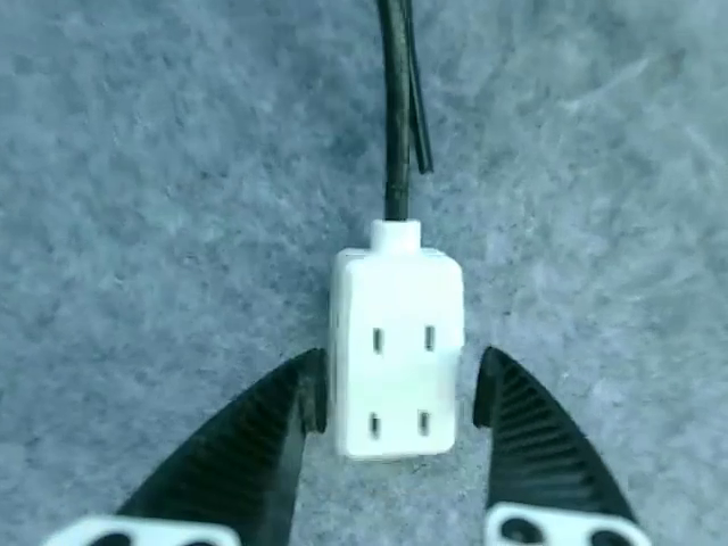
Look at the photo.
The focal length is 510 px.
Question: What distance separates the spot at (634, 207) from the camera? A rough figure will do.
Answer: approximately 0.13 meters

Question: Depth to the white outlet socket at (396, 330), please. A rough figure will do.
Answer: approximately 0.11 meters

Question: What's the 3D distance the spot at (94, 526) to the white outlet socket at (396, 330)? A rough figure will do.
Answer: approximately 0.06 meters

